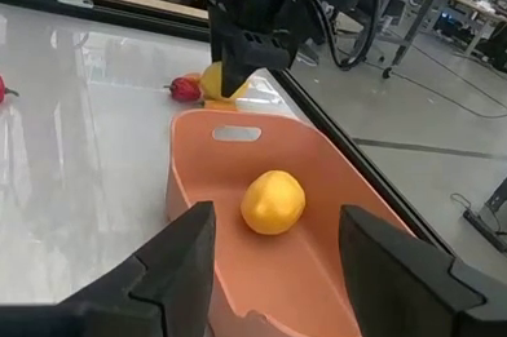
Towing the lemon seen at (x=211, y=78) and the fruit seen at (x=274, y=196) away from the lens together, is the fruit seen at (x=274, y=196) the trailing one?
yes
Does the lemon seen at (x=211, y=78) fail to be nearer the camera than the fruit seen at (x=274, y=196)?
yes
